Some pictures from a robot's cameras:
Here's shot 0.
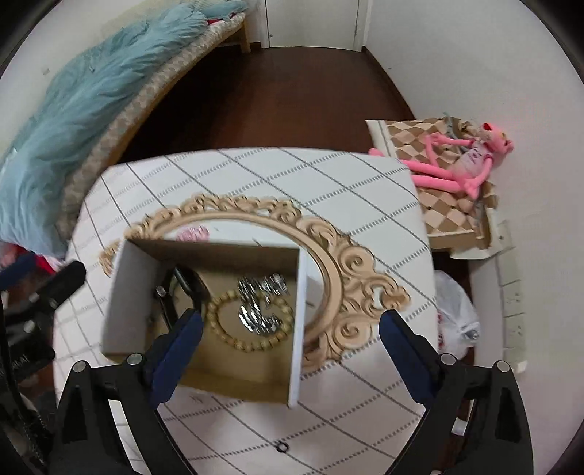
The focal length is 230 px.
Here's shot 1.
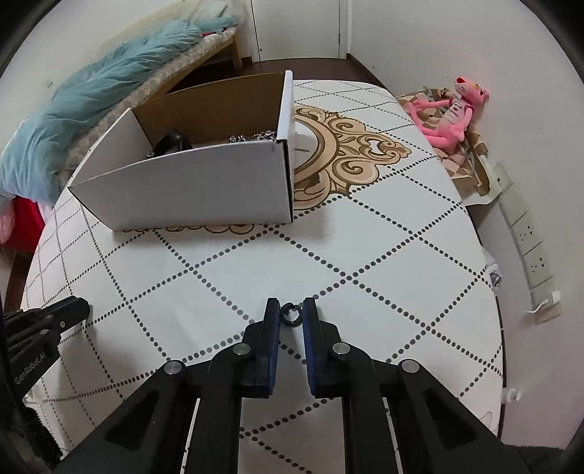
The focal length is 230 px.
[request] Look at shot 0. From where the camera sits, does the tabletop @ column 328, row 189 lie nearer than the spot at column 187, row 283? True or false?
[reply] false
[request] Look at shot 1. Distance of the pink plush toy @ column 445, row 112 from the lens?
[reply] 50.8 centimeters
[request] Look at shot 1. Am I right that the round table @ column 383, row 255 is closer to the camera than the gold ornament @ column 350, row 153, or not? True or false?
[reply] true
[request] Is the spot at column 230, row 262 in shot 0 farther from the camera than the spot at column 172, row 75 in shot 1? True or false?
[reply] false
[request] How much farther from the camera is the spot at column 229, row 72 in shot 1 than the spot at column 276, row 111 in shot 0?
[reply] 53.6 centimeters
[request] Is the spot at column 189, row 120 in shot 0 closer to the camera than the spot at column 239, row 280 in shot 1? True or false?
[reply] false
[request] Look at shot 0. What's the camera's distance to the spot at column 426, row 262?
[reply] 23.5 centimeters
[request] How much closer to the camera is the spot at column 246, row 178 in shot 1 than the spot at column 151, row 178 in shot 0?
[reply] 17.8 centimeters
